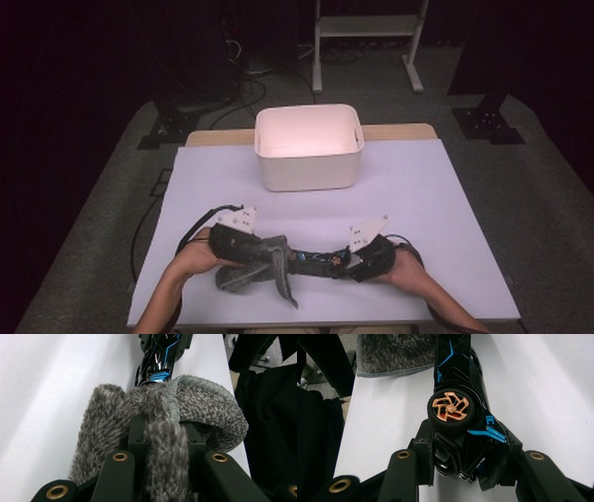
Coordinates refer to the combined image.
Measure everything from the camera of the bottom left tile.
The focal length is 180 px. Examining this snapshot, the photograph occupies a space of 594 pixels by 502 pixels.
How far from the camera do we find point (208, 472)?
6.6 cm

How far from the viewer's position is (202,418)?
0.092 metres

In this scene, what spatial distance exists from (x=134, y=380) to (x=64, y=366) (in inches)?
3.53

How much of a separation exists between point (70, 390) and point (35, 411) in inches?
1.70

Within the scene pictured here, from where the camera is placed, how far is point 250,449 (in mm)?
282

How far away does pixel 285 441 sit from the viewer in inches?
10.28

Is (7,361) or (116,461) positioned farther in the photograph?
(7,361)

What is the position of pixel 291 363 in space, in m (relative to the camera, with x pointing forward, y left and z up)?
(1.296, -1.022, 0.394)

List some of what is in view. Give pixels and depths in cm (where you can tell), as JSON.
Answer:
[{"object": "towel", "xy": [162, 417]}, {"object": "car", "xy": [162, 355], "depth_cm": 18.1}]

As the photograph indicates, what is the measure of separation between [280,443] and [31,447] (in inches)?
12.36

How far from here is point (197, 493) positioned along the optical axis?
7.4 centimetres

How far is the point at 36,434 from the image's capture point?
17.0 centimetres

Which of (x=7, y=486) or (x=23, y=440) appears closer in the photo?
(x=7, y=486)

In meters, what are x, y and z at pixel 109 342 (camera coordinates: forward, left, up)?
(0.246, 0.055, 0.106)

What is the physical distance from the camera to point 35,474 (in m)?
0.153

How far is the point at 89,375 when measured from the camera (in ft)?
0.701

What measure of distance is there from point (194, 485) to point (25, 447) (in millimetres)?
162

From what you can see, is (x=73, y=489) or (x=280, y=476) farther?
(x=280, y=476)
